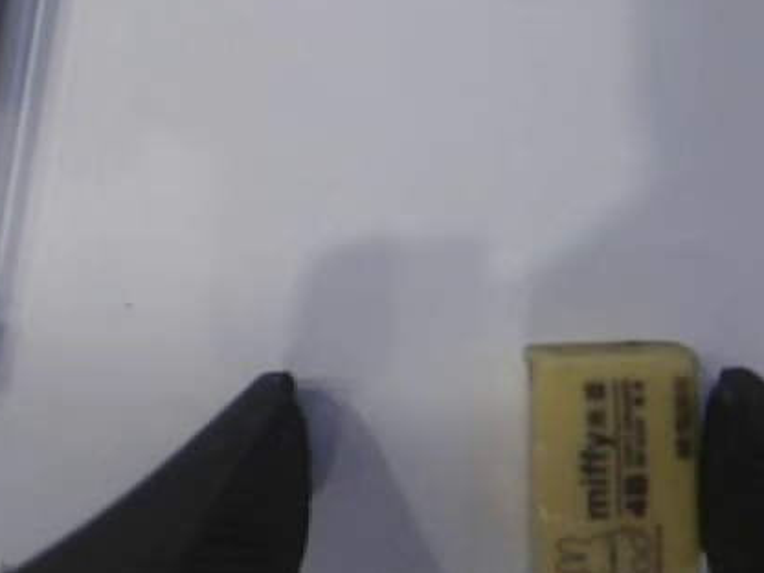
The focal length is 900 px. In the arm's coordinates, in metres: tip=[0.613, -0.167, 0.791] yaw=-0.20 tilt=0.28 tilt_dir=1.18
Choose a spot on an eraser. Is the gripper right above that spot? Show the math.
Eraser: at (614, 471)
Where the gripper would land: (496, 386)
Error right in the image: about 0.014 m
Error up in the image: about -0.007 m
Image right, in the arm's axes = (cos(yaw), sin(yaw)) = (cos(-0.20), sin(-0.20)) = (0.980, -0.199)
Image up, in the arm's axes = (-sin(yaw), cos(yaw)) = (0.199, 0.980)
Move = error right * image right + error up * image up = 0.014 * (0.980, -0.199) + (-0.007) * (0.199, 0.980) = (0.012, -0.010) m
Target = tip + move = (0.613, -0.167) + (0.012, -0.010) = (0.625, -0.177) m
Length of the move = sqrt(0.012^2 + (-0.010)^2) = 0.016 m
Lined up (within 0.02 m)? 0.016 < 0.02, so yes
